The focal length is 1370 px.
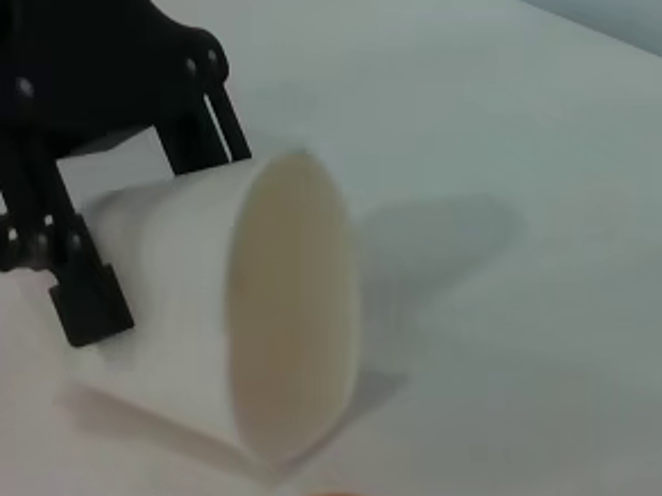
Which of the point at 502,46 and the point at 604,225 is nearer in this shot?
the point at 604,225

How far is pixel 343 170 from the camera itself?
570 mm

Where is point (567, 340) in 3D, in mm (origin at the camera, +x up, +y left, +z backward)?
(-30, -76, -436)

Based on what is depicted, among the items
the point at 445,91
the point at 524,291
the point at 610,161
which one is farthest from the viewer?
the point at 445,91

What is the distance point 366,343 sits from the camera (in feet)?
1.441

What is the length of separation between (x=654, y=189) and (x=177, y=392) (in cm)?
24.8

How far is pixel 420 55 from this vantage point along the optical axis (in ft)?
2.338

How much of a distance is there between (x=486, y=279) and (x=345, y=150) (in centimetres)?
13.4

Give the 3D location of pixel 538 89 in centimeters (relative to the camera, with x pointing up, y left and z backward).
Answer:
(7.7, -10.0, -66.0)

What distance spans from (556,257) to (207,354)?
17.2 cm

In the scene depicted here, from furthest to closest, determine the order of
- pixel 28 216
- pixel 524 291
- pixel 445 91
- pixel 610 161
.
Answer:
1. pixel 445 91
2. pixel 610 161
3. pixel 524 291
4. pixel 28 216

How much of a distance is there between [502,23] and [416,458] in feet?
1.410

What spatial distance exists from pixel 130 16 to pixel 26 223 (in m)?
0.062

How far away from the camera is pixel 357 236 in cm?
51.1

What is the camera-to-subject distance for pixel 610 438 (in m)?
0.386

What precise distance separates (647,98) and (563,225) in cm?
15.7

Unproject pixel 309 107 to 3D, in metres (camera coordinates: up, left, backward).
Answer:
(0.066, 0.010, -0.643)

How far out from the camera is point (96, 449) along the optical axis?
394 mm

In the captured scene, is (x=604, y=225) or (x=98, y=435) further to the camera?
(x=604, y=225)

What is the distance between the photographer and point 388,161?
1.898ft

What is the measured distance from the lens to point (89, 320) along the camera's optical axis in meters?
0.372

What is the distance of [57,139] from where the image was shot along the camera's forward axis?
369 mm
